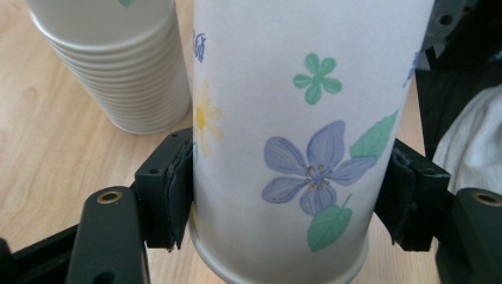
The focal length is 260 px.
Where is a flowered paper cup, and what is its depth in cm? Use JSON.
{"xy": [296, 142], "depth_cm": 5.8}
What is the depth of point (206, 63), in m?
0.06
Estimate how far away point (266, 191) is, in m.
0.06
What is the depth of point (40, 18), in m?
0.12
